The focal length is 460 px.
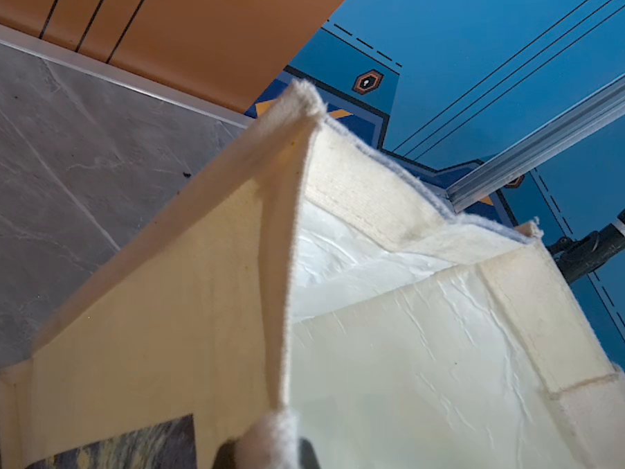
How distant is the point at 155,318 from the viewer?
5.96 inches

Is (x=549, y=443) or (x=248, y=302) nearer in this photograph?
(x=248, y=302)

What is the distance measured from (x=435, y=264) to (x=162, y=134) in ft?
1.189

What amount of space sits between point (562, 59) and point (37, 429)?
857 millimetres

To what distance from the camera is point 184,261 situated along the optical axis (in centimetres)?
14.2

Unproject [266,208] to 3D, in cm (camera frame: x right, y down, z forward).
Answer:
(-1.2, -0.6, 11.7)

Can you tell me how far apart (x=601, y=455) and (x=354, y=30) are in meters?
0.507

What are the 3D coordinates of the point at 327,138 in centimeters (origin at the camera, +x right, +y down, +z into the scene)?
(0.3, -2.5, 12.7)

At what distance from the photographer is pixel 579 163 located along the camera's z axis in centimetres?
96.2

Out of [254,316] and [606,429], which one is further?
[606,429]

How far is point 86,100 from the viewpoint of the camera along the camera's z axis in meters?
0.436

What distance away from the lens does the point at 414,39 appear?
0.652 meters

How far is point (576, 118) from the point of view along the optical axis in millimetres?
917

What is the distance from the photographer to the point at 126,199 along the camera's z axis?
0.421m

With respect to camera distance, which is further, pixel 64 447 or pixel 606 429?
pixel 606 429

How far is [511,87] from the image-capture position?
2.677 ft

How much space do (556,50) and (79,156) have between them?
0.728 metres
